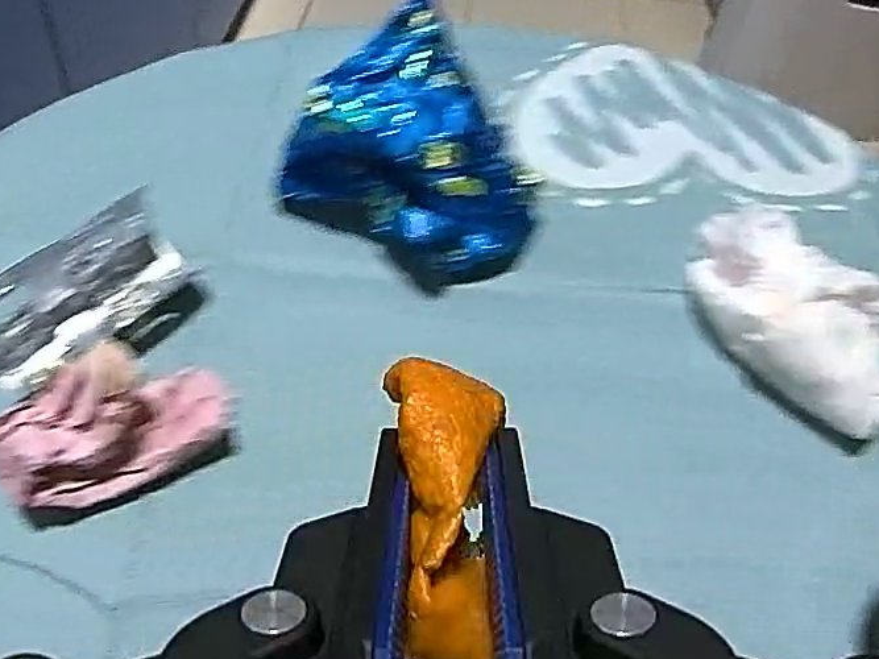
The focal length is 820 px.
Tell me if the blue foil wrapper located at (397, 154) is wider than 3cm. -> Yep.
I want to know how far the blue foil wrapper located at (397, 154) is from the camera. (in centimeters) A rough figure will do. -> 26cm.
